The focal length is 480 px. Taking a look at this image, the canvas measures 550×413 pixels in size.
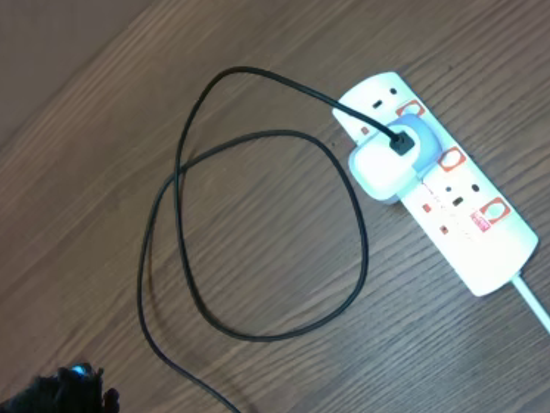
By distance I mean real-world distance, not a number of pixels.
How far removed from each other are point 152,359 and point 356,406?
21.4 cm

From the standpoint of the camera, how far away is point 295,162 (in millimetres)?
460

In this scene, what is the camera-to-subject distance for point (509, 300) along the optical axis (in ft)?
1.179

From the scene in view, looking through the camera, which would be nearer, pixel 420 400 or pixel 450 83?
pixel 420 400

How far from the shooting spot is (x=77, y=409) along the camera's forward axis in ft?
0.295

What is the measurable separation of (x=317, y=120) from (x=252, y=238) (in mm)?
129

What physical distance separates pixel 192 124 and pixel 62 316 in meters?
0.255

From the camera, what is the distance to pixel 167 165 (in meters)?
0.523

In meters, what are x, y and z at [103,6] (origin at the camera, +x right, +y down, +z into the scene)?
(-0.181, -0.215, 0.547)

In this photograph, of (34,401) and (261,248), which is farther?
(261,248)

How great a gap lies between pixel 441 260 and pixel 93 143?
1.330ft

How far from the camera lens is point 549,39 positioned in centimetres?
37.7

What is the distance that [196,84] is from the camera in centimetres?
52.4

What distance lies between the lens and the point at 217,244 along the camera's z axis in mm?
483

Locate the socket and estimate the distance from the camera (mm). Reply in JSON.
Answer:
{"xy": [468, 217], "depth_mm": 358}

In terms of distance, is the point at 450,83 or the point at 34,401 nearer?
the point at 34,401

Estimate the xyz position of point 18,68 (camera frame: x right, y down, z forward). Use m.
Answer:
(-0.276, -0.150, 0.562)

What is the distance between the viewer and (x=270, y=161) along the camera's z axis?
47.2 cm
